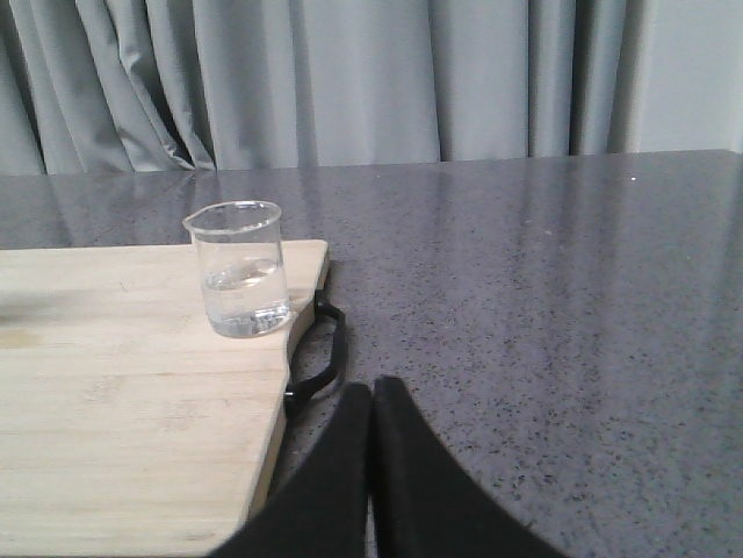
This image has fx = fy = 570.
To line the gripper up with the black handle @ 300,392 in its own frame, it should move 33 mm to the left and 73 mm down.
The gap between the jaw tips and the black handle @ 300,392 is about 147 mm.
